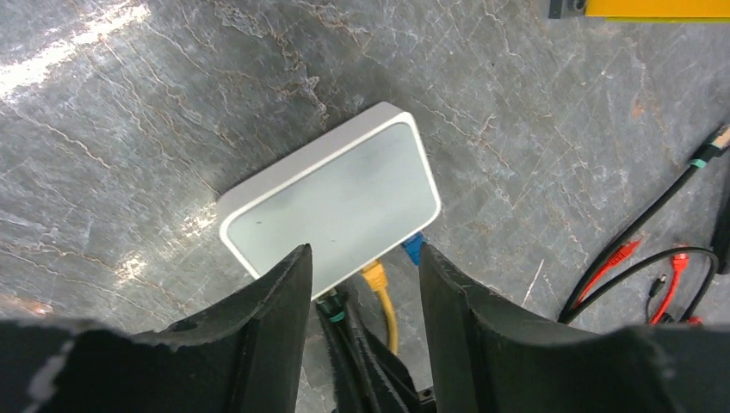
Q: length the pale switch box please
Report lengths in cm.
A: 10.2 cm.
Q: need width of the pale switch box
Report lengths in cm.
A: 7.1 cm.
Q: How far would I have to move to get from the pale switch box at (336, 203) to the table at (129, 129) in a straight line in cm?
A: 9.3 cm.
